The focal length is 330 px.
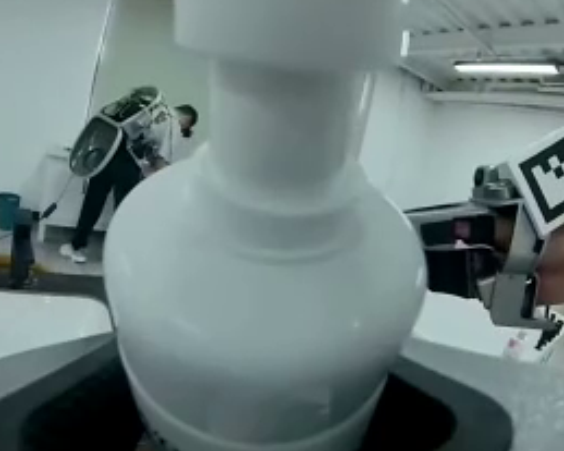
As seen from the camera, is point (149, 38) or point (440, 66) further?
point (440, 66)

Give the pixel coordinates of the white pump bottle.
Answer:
(268, 253)

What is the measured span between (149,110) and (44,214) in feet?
3.922

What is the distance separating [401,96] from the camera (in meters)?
4.536

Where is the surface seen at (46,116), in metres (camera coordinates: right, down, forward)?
(-2.054, -0.917, 2.316)

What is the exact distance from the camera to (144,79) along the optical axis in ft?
9.130

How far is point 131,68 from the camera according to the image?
8.798 feet

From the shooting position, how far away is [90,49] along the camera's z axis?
234.8cm

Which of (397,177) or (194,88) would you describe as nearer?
(194,88)

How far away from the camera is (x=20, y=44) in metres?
1.975

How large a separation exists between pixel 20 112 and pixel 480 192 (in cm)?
320.0

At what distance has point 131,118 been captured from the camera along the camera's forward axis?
6.422ft

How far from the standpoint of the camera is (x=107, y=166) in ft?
6.592

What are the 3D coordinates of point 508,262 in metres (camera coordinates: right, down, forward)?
(0.184, 0.034, 0.250)

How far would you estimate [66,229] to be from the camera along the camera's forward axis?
245.4 cm

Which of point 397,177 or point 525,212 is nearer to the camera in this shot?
point 525,212

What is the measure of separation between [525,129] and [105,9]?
5259 millimetres

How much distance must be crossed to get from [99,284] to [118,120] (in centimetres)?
157.2
